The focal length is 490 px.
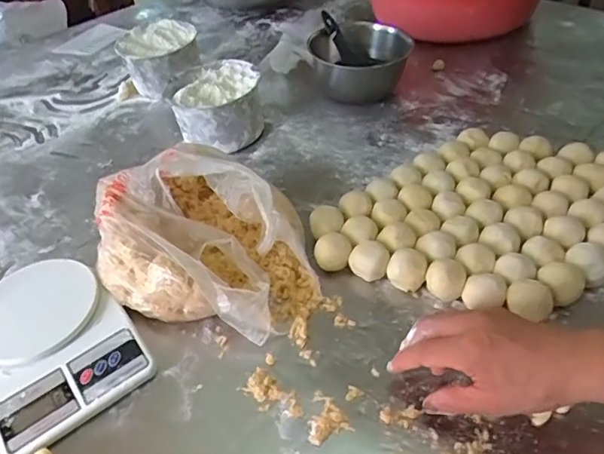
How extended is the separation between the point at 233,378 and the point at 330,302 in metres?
0.133

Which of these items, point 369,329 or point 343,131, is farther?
point 343,131

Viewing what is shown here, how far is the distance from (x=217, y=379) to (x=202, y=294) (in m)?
0.087

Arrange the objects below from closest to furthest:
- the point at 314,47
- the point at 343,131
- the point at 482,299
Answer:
1. the point at 482,299
2. the point at 343,131
3. the point at 314,47

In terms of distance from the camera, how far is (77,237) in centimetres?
67.5

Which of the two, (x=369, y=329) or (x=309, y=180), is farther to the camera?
(x=309, y=180)

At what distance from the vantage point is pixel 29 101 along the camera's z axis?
0.969 metres

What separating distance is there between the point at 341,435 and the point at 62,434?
26.1 cm

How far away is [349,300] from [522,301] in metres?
0.179

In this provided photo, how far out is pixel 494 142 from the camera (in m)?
0.662

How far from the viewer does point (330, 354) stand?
507 mm

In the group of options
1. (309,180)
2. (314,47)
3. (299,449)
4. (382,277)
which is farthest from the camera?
(314,47)

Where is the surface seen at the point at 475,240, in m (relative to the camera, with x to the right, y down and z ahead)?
(0.197, 0.015, 0.560)

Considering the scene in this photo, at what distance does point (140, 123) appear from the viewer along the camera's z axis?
0.893 metres

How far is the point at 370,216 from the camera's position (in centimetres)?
60.8

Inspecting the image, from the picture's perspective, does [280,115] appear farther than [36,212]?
Yes

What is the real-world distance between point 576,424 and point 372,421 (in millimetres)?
176

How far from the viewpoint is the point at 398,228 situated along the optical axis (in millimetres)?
565

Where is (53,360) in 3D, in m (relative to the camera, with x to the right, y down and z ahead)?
(-0.256, 0.137, 0.506)

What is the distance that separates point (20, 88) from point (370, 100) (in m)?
0.726

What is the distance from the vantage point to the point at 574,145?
622 millimetres

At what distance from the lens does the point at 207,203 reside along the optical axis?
2.081 ft

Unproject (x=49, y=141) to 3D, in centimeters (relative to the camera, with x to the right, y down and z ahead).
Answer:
(-43.9, -14.9, 85.7)
